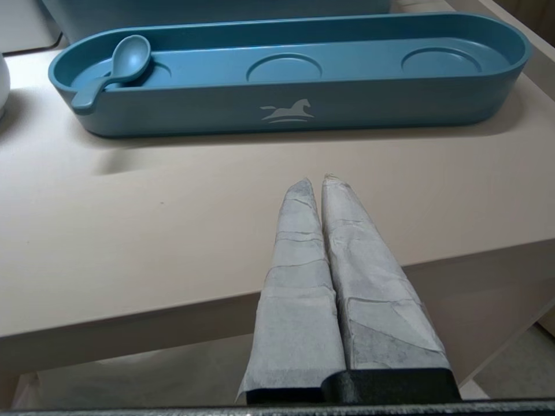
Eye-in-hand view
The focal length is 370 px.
Question: For this image, is the camera closer to the point at x=66, y=215 or not, when compared with the point at x=433, y=237? True or false?
Answer: false

Question: For this image, is the camera closer to the point at x=125, y=122 or not, when compared with the point at x=172, y=53? True or false?
Answer: true

Question: For this image, is the camera closer to the point at x=236, y=88 or not, when compared with the point at x=21, y=292? True or false?
Answer: false

